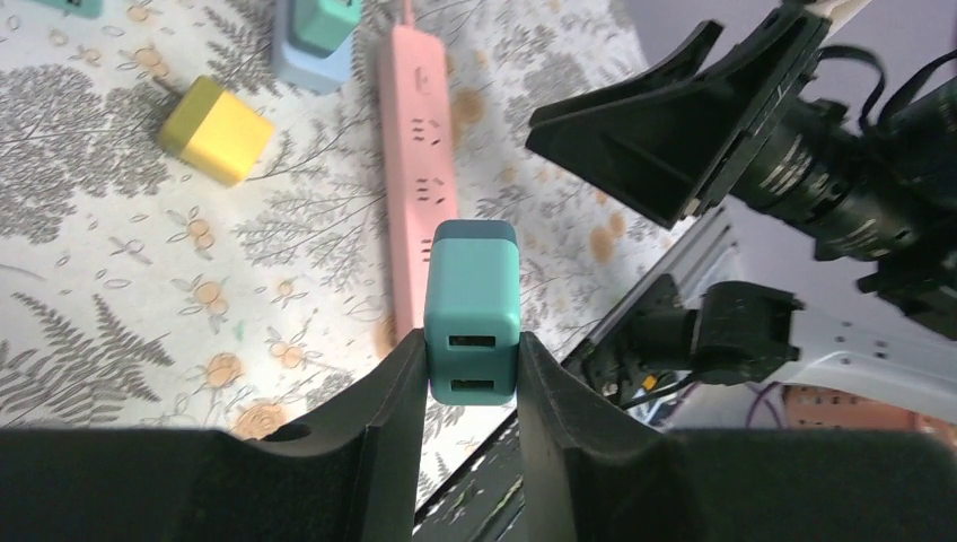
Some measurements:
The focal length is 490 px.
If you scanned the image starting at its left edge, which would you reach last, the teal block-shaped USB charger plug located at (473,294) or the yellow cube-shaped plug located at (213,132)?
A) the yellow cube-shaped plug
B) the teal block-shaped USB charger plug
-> B
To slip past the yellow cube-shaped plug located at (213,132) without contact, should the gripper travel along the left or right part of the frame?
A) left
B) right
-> B
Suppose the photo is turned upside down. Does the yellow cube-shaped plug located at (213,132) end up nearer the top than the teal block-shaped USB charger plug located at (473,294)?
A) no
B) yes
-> A
